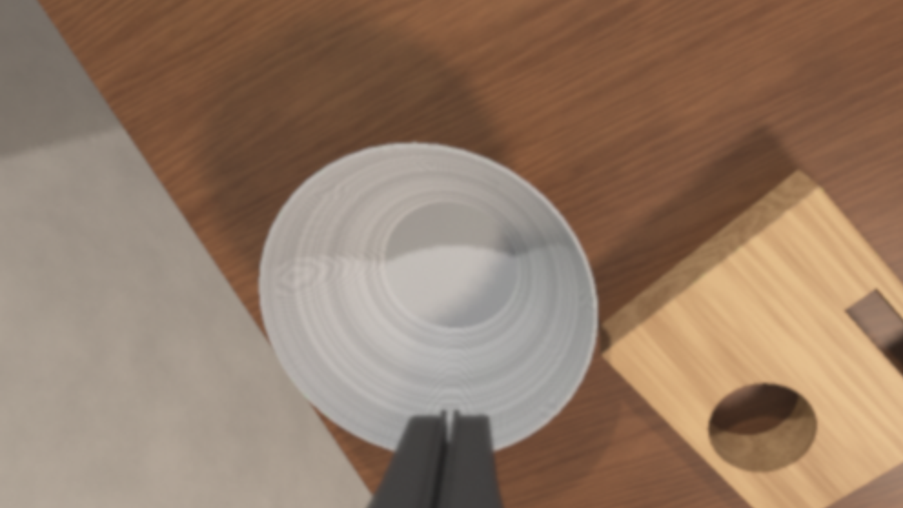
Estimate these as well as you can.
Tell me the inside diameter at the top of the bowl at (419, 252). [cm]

12cm

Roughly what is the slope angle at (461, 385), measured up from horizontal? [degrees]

53 deg

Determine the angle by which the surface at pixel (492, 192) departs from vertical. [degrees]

39 deg

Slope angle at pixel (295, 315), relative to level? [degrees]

61 deg

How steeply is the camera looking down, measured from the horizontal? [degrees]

67 deg

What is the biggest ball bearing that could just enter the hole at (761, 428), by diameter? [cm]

4cm

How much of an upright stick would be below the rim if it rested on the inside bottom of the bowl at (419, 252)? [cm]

5cm

